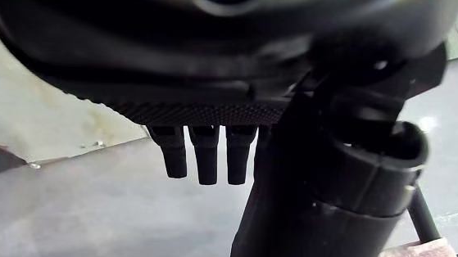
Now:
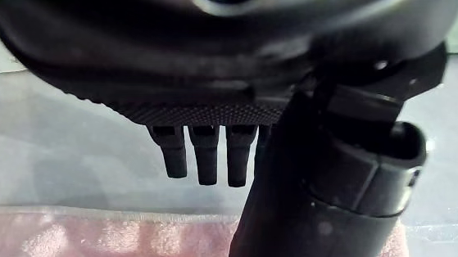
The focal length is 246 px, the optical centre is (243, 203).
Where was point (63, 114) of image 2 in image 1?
[130, 181]
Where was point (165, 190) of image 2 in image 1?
[226, 227]
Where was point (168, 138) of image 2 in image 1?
on the gripper
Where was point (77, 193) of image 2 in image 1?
[156, 244]
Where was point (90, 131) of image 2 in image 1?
[155, 190]
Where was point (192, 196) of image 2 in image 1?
hidden
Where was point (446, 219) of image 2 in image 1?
out of view
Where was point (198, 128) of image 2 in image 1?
on the gripper
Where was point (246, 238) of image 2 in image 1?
on the gripper
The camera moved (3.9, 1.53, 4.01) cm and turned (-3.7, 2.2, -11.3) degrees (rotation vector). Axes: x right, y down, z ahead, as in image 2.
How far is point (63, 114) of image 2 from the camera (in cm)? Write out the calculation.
In image 1: (130, 181)
Lens distortion: small
Without the rotation = (130, 181) rotated by (3.7, -2.2, 11.3) degrees = (125, 141)
Shift in x = 125 - 63 = 62 px
Pixels from centre = 125 - 243 = -118 px
Depth = (focal length × move right - pixels from centre × move ahead) / shift = (246 × 3.9 - (-118) × 4.01) / 62 = (959.4 - (-473.18)) / 62 = 1432.58 / 62 = 23.1 cm
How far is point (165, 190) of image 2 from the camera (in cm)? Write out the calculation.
In image 1: (226, 227)
Lens distortion: small
Without the rotation = (226, 227) rotated by (3.7, -2.2, 11.3) degrees = (214, 206)
Shift in x = 214 - 165 = 49 px
Pixels from centre = 214 - 243 = -29 px
Depth = (focal length × move right - pixels from centre × move ahead) / shift = (246 × 3.9 - (-29) × 4.01) / 49 = (959.4 - (-116.29)) / 49 = 1075.69 / 49 = 22.0 cm
